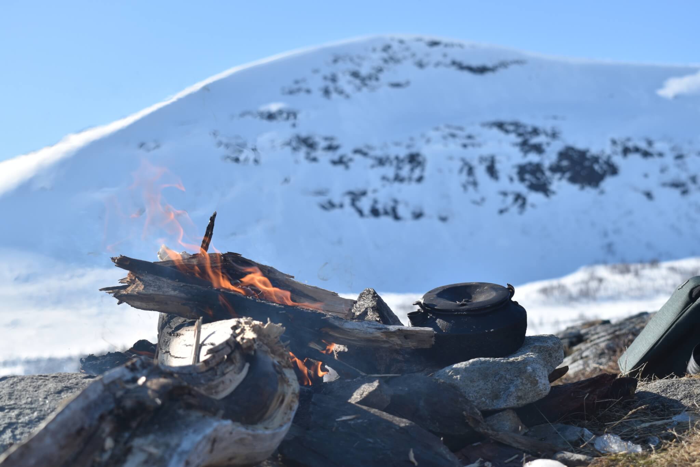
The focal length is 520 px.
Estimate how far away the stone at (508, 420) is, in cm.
426.2
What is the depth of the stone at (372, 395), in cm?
409.8
